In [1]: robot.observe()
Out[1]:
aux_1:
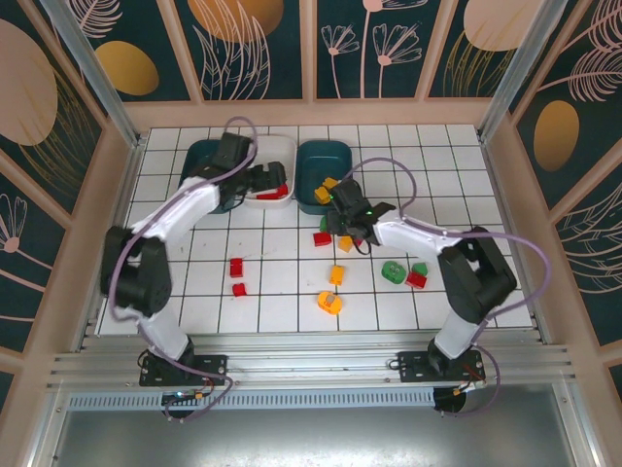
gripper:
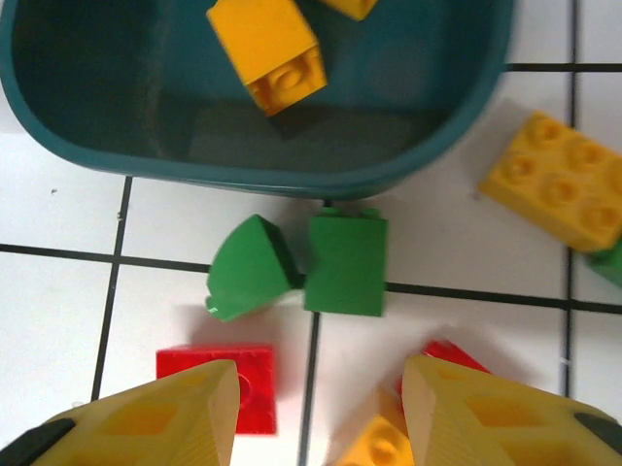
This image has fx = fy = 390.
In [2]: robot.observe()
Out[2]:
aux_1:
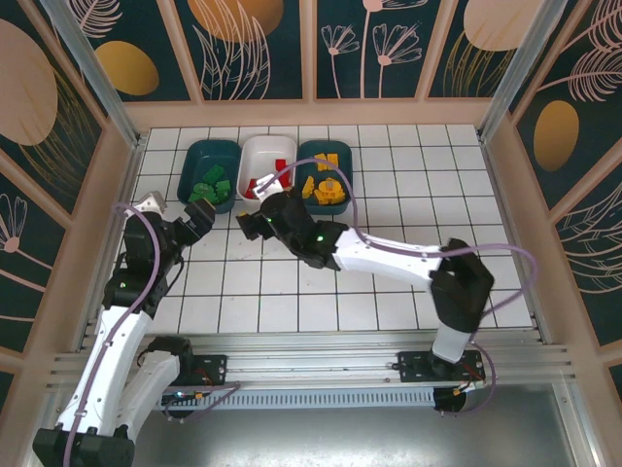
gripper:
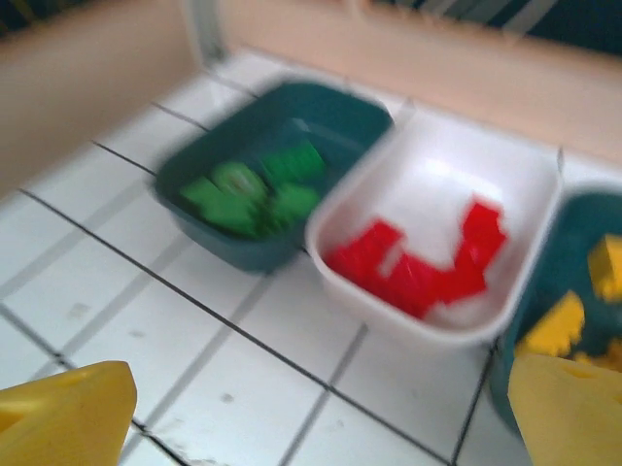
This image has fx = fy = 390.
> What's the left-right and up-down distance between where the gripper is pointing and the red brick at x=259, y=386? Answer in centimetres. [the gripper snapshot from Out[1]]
2.2 to the left, 4.2 down
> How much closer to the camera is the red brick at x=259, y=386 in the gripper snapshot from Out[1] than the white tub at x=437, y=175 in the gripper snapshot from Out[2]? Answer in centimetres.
29.3
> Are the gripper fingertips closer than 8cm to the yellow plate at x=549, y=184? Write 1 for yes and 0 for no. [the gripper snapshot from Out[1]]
0
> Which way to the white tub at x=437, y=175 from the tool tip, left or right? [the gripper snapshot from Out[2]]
right
